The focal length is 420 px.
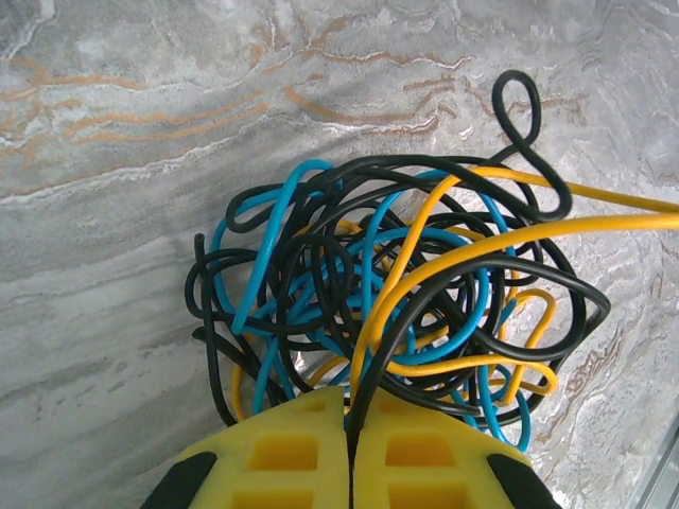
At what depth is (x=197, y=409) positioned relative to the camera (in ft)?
0.311

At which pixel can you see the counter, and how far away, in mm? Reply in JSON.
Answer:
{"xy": [126, 127], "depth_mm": 86}

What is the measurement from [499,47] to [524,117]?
2.7 centimetres

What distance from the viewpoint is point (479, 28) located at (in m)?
0.142

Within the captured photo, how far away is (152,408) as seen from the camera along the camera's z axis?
9.0cm

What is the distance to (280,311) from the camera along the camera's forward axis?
8.9 centimetres

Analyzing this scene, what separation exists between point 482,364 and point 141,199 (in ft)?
0.252

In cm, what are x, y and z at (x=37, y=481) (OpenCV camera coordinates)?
(-5.9, 4.4, 7.9)

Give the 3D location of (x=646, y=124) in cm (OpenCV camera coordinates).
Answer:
(15.3, -6.6, 20.9)

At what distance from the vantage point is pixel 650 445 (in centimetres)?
22.0

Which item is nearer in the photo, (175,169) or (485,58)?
(175,169)

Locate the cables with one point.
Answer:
(403,286)

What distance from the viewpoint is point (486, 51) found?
144 millimetres

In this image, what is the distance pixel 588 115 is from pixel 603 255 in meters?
0.063

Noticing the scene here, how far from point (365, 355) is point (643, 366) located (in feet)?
0.701

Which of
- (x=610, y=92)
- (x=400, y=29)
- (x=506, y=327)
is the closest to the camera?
(x=400, y=29)

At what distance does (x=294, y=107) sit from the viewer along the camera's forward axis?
0.348 feet

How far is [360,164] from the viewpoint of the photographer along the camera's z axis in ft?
0.309
